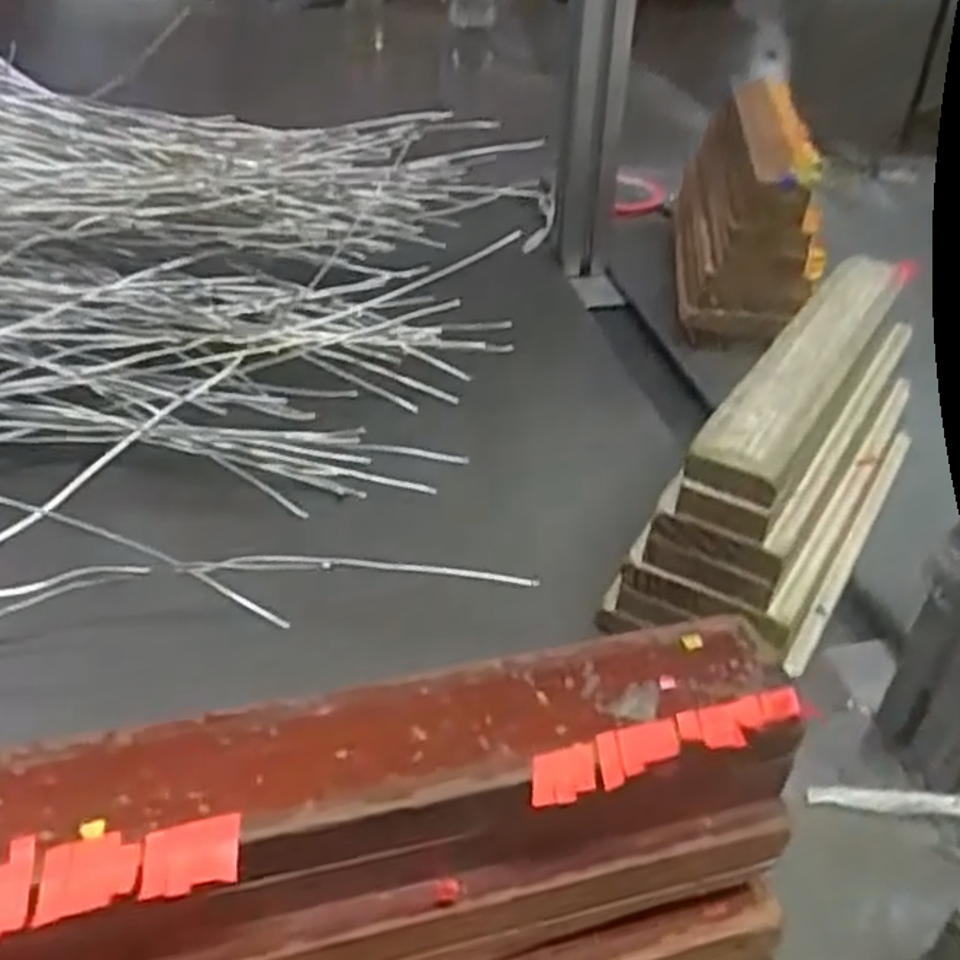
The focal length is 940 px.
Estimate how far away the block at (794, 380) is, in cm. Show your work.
Edges: (865, 256), (722, 489)
Real size ~ 13.3 cm
Size in the image = sqrt((865 - 722)**2 + (489 - 256)**2) = 273 px
Depth = focal length * real size / size in the image = 940 * 13.3 / 273 = 45.8 cm
